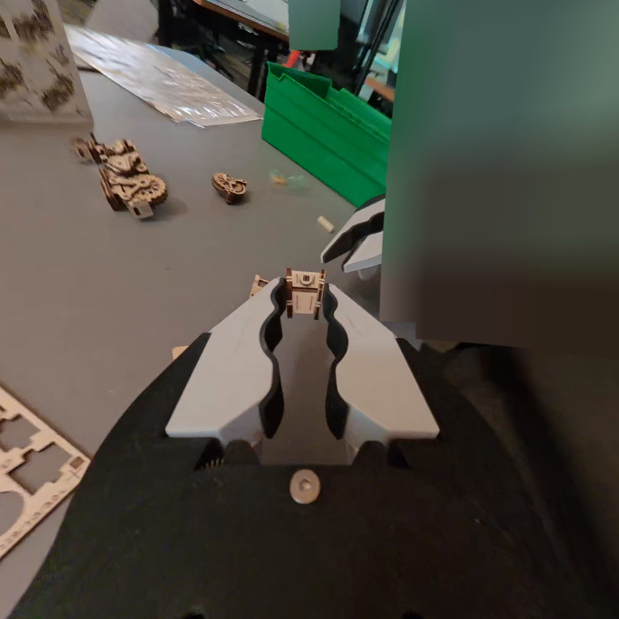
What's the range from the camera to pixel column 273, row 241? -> Looks like 29.6cm.
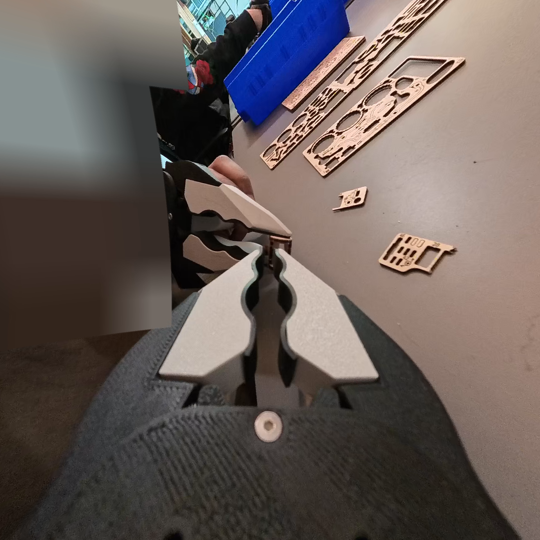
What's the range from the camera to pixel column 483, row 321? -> Looks like 12.0cm.
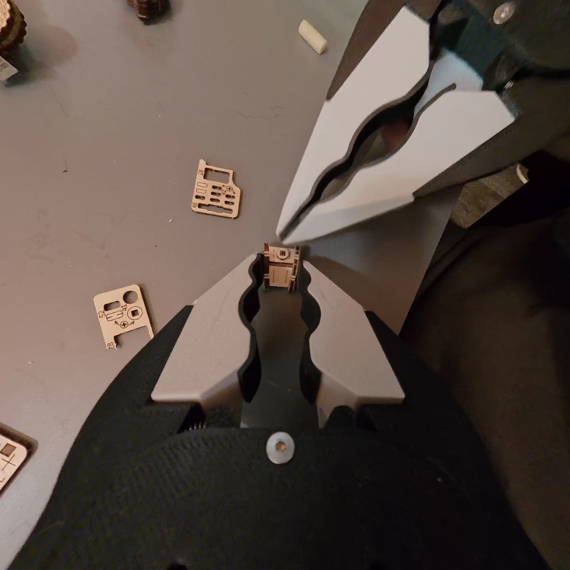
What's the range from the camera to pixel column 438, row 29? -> Looks like 9.3cm.
